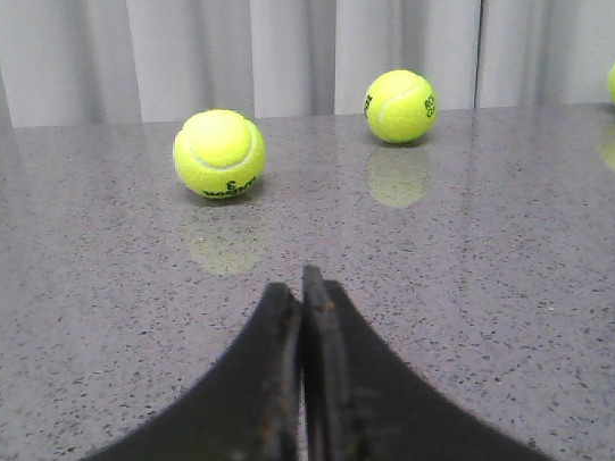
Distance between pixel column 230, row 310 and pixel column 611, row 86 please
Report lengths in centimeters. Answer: 49.8 centimeters
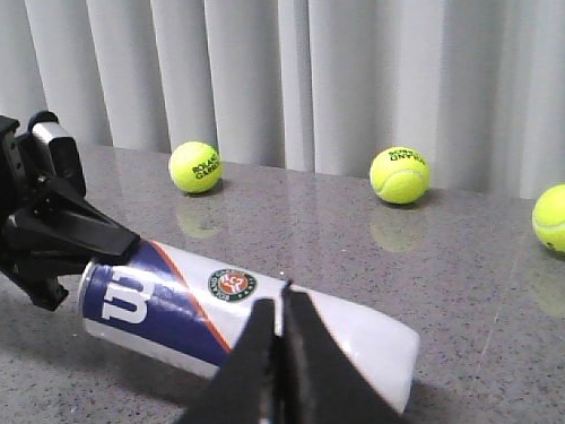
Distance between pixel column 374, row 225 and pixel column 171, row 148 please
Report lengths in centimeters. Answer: 44.1 centimeters
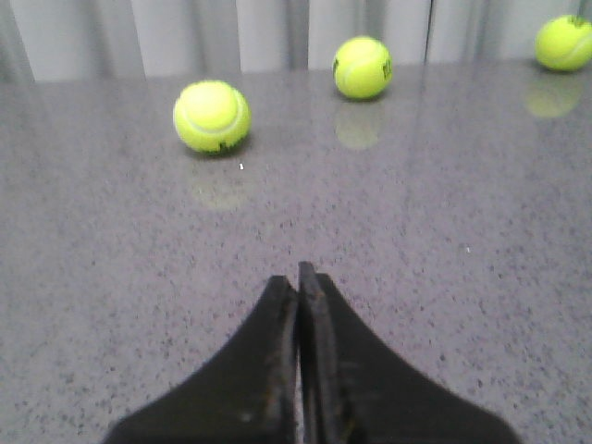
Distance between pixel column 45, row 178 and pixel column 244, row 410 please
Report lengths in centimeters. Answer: 41.9 centimeters
